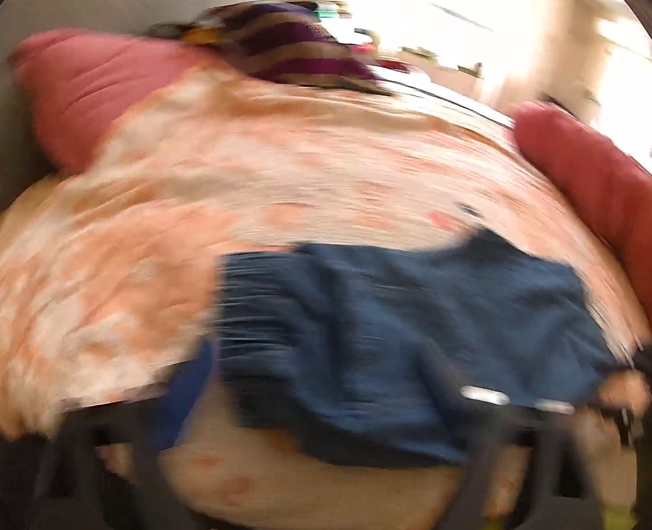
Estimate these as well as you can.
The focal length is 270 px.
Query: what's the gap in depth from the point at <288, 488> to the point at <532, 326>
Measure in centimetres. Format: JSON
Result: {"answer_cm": 10.4}
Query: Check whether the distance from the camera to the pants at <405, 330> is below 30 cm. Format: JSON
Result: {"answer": true}
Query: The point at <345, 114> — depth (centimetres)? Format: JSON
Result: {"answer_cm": 49.2}
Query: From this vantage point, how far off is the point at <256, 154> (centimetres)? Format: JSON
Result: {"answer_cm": 35.3}
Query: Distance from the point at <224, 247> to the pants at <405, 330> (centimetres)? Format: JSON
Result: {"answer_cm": 16.4}
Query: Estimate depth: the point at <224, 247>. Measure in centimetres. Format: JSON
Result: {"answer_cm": 22.8}
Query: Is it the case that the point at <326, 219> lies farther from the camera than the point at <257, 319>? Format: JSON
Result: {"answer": true}
